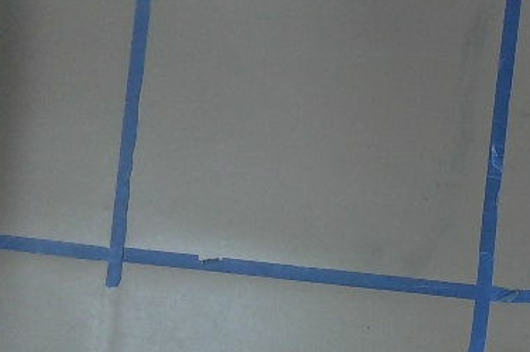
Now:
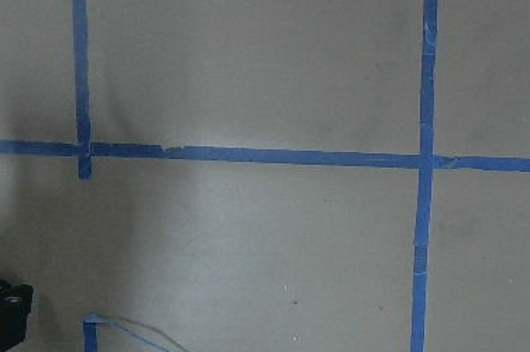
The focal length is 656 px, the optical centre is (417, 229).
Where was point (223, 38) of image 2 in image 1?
[276, 148]
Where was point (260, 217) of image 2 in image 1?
[295, 341]
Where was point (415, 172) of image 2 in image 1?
[470, 303]
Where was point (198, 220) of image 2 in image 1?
[227, 339]
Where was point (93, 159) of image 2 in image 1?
[124, 265]
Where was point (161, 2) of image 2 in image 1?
[216, 107]
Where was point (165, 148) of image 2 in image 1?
[202, 258]
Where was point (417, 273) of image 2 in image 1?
out of view
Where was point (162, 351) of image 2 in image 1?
out of view
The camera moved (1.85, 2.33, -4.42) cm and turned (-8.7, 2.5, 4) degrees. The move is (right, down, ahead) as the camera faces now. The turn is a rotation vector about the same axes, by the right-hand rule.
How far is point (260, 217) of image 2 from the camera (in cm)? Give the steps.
Same point in image 1: (295, 341)
Lens distortion: small
Corrected for the turn = (295, 341) rotated by (8.7, -2.5, -4) degrees = (272, 250)
Disparity in y = 250 − 217 = 33 px
Pixels from centre = 250 − 229 = 21 px
Depth = (focal length × move down − pixels from centre × move ahead) ÷ disparity = (656 × 2.33 − 21 × (-4.42)) ÷ 33 = (1528.48 − (-92.82)) ÷ 33 = 1621.3 ÷ 33 = 49.1 cm
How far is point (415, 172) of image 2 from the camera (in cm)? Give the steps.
Same point in image 1: (470, 303)
Lens distortion: small
Corrected for the turn = (470, 303) rotated by (8.7, -2.5, -4) degrees = (443, 200)
Disparity in x = 443 − 415 = 28 px
Pixels from centre = 443 − 417 = 26 px
Depth = (focal length × move right − pixels from centre × move ahead) ÷ disparity = (656 × 1.85 − 26 × (-4.42)) ÷ 28 = (1213.6 − (-114.92)) ÷ 28 = 1328.52 ÷ 28 = 47.4 cm
